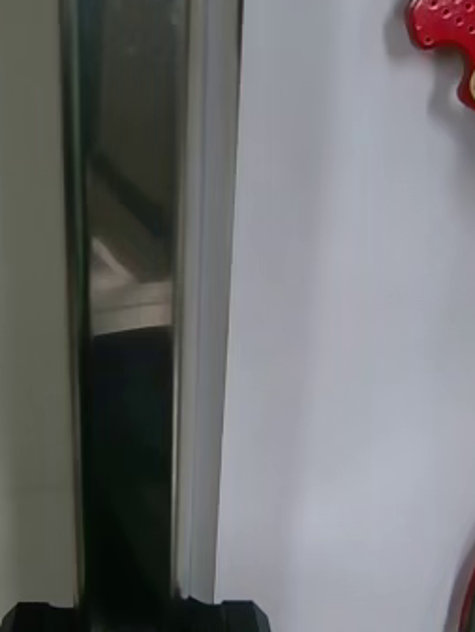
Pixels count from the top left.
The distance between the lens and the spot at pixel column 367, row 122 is 4.4 inches.
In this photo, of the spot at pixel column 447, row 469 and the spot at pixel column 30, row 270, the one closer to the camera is the spot at pixel column 30, row 270.
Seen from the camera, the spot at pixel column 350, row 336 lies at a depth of 4.9 inches.
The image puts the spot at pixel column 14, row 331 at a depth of 4.3 inches.
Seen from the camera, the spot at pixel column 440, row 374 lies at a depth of 5.2 inches.
